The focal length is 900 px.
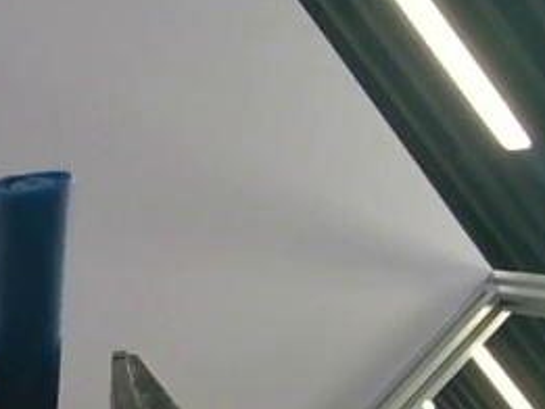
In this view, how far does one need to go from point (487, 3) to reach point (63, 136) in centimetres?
224.6

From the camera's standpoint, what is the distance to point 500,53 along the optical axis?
294.7 cm

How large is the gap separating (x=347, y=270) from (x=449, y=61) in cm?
213.2

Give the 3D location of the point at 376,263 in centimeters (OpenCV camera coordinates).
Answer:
(10.2, 6.3, 97.8)

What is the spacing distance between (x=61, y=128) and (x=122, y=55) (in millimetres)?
91

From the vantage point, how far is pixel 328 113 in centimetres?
94.9

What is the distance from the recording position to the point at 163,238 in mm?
866

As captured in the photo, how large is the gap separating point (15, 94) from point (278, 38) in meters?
0.27

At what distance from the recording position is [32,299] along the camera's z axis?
0.398 ft

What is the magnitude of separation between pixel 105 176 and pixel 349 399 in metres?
0.35

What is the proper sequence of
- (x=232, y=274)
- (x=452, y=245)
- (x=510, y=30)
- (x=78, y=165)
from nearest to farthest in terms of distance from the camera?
(x=78, y=165) < (x=232, y=274) < (x=452, y=245) < (x=510, y=30)

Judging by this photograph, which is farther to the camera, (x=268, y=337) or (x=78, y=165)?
(x=268, y=337)

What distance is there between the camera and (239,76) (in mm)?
901

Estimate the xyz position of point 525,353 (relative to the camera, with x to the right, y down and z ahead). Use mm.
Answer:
(1009, 625, 4010)

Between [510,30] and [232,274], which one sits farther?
[510,30]

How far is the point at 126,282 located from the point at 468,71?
2292 mm

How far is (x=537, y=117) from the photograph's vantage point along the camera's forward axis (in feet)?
9.94

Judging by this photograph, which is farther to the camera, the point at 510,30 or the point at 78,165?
the point at 510,30

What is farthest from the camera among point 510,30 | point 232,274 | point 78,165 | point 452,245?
point 510,30

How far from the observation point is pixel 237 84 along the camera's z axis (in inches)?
35.48

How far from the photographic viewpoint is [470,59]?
295.2 cm

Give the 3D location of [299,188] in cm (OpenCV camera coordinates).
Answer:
(2.2, -1.5, 93.4)

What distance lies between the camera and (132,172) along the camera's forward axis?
850mm
